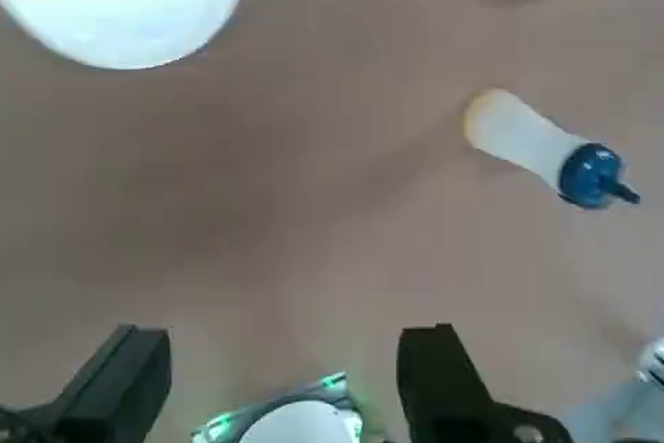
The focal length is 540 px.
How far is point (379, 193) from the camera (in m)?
0.584
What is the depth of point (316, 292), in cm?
61.0
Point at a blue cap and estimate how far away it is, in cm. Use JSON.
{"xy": [591, 184], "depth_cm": 45.2}
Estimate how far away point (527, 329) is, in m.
0.768
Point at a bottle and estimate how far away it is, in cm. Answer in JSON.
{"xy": [502, 125], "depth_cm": 53.4}
